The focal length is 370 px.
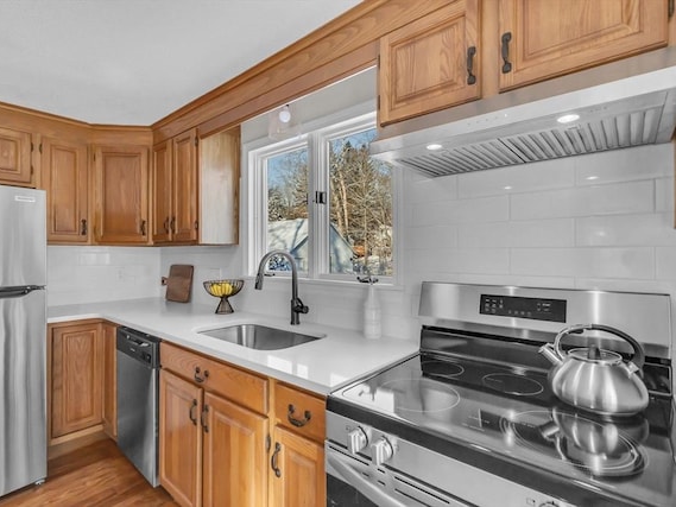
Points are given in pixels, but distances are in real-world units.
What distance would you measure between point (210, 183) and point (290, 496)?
196 cm

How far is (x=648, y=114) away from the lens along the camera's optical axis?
2.83 ft

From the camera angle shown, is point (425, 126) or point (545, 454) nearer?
point (545, 454)

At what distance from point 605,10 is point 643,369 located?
0.98 meters

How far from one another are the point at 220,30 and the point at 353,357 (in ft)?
4.83

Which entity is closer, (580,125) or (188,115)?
(580,125)

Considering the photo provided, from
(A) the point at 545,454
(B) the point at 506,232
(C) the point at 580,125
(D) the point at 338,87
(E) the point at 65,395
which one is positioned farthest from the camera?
(E) the point at 65,395

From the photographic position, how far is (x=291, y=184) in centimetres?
247

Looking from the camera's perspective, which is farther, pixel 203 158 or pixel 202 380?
pixel 203 158

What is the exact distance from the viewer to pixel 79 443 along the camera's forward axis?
2585mm

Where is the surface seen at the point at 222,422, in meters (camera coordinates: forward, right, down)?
(1.55, -0.47, 0.69)

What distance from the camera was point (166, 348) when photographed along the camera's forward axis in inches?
75.3

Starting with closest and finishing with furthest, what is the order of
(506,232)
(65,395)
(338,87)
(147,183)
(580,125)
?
(580,125)
(506,232)
(338,87)
(65,395)
(147,183)

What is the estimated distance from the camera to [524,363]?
4.11 ft

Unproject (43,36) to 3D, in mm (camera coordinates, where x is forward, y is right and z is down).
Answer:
(1665, -1270, -940)

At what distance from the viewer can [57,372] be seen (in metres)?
2.45

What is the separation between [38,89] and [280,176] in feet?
4.75

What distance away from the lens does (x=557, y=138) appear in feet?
3.48

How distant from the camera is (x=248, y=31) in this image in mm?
1619

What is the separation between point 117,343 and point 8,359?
0.50 meters

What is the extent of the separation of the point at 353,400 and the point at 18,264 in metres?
2.09

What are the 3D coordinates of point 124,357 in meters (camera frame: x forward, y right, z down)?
(2.28, -1.27, 0.62)

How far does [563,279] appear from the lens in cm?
125
